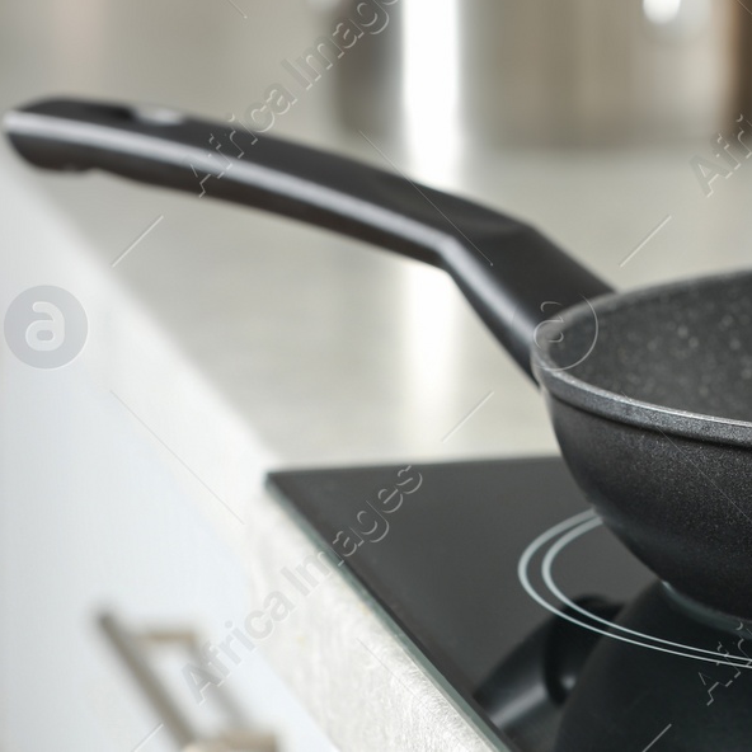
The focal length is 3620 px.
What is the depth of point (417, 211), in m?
0.874
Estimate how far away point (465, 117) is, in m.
1.447
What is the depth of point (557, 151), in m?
1.459
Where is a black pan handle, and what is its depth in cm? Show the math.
Pixel: (318, 200)
Edge pixels: (13, 111), (602, 294)
Span in pixels = sqrt((602 - 13)**2 + (294 - 111)**2) = 617 px
Actual span ~ 15.1 cm
Depth = focal length * actual span / span in pixels = 3620 * 15.1 / 617 = 88.6 cm
